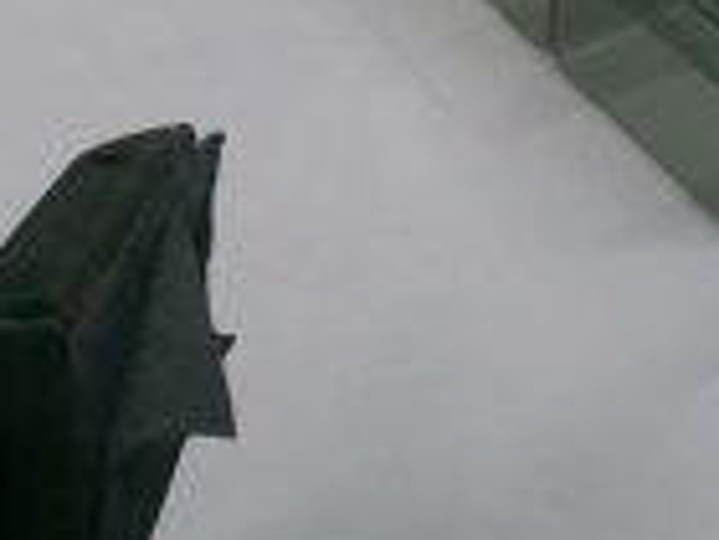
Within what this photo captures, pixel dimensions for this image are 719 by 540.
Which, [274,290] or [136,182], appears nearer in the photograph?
[136,182]

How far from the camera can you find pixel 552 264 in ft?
0.662

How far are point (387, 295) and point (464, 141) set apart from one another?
4.3cm

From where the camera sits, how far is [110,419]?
0.081 meters

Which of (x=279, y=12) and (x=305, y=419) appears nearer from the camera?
(x=305, y=419)

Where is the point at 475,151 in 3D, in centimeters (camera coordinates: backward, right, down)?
(-22.1, 2.3, -2.4)

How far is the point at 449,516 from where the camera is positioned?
171 mm

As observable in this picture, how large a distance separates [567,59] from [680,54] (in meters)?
0.043

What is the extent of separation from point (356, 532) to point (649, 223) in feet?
0.268

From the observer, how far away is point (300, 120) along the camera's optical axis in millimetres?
228

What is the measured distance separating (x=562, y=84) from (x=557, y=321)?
6.2 centimetres

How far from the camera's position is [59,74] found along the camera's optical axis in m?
0.238

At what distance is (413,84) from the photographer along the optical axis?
234mm

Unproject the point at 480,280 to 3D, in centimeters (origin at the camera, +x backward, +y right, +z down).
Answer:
(-20.0, 2.2, 0.1)

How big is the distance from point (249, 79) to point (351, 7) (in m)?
0.033

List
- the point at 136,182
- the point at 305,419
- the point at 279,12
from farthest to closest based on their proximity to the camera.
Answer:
the point at 279,12, the point at 305,419, the point at 136,182

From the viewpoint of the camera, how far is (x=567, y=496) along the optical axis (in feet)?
0.567

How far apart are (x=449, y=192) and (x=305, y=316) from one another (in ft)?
0.130

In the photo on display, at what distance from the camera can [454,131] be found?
0.225 metres

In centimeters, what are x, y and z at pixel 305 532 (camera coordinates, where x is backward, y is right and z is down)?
(-17.0, -0.8, 3.8)

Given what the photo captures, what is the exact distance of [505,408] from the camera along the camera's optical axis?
0.601 feet

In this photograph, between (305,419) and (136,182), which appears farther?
(305,419)

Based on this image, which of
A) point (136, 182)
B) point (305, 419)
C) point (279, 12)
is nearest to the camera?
point (136, 182)
